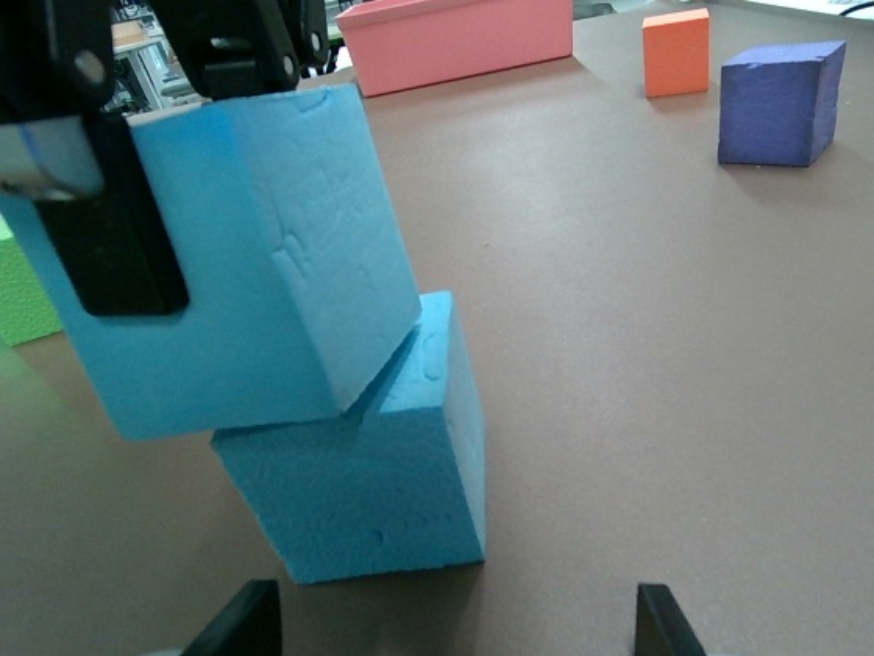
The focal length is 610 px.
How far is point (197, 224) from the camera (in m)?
0.116
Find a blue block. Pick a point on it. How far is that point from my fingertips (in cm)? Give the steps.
Where the fingertips would meet: at (463, 597), depth ~ 16.4 cm
Blue block: at (269, 188), depth ~ 11.6 cm
Forward = object depth - fingertip depth = 11.6 - 16.4 = -4.8 cm
Right of the fingertips ~ -3.4 cm
Down from the fingertips ~ -9.6 cm
Total distance = sqrt(forward**2 + right**2 + down**2) = sqrt((-4.8)**2 + (-3.4)**2 + (-9.6)**2) = 11.3 cm
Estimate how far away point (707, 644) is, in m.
0.149
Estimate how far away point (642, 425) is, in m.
0.218
